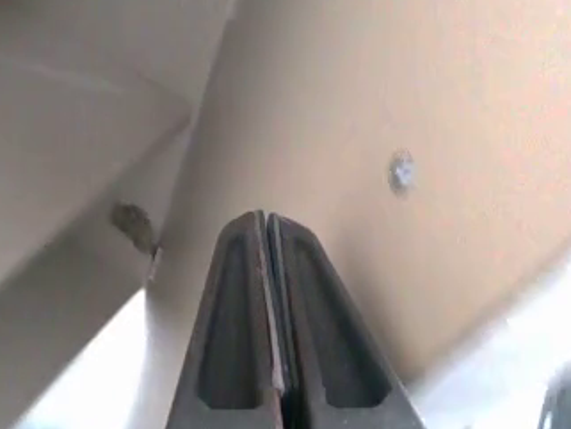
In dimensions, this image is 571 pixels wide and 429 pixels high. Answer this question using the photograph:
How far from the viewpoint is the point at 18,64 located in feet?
1.521

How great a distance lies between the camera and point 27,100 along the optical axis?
1.450 feet

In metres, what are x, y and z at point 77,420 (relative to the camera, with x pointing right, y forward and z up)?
(-0.256, 0.676, -0.253)

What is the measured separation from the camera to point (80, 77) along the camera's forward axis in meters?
0.480

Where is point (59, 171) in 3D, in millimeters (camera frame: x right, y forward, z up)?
(-163, 409, 31)

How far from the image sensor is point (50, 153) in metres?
0.417

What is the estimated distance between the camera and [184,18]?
1.508 feet

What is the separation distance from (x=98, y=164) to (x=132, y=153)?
29 mm

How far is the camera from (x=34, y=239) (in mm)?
365

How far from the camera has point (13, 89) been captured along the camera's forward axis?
0.443 m

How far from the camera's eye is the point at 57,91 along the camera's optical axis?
459mm

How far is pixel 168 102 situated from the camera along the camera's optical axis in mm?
498

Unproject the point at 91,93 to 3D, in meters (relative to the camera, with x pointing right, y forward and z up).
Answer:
(-0.160, 0.474, 0.100)
